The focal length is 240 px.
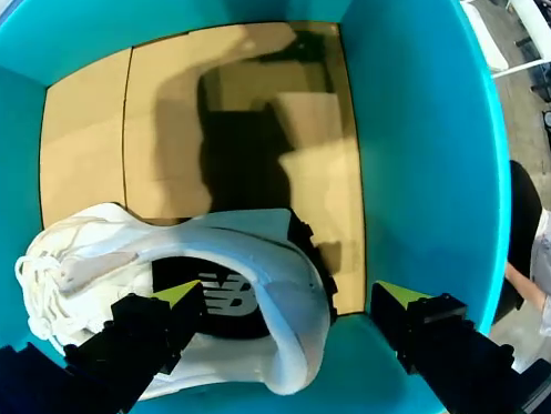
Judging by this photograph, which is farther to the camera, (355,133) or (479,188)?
(355,133)

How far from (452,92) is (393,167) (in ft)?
0.229

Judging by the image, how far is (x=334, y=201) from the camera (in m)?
0.189

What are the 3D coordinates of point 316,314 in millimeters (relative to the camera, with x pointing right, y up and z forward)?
(16, -44, 87)

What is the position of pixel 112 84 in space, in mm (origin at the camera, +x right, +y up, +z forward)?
(-165, 118, 168)

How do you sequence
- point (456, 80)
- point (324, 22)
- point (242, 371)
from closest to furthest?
point (456, 80) < point (242, 371) < point (324, 22)

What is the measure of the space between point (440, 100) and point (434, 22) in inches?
1.62

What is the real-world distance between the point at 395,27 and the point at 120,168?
0.782 ft

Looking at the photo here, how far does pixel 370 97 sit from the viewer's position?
0.493 ft

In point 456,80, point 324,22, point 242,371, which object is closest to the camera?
point 456,80

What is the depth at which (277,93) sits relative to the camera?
180 mm

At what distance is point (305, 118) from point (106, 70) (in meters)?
0.214

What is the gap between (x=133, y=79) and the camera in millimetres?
170

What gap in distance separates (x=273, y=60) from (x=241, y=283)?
0.594ft

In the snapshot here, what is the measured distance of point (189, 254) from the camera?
0.095 meters

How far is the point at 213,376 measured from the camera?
0.102 m

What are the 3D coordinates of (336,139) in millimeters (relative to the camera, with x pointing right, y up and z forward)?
(51, 56, 185)

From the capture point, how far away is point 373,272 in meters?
0.180

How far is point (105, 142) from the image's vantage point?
17.3 centimetres

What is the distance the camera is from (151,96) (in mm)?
173

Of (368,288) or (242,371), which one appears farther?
(368,288)

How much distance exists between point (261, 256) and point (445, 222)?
89 millimetres

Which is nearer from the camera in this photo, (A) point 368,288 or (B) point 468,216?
(B) point 468,216
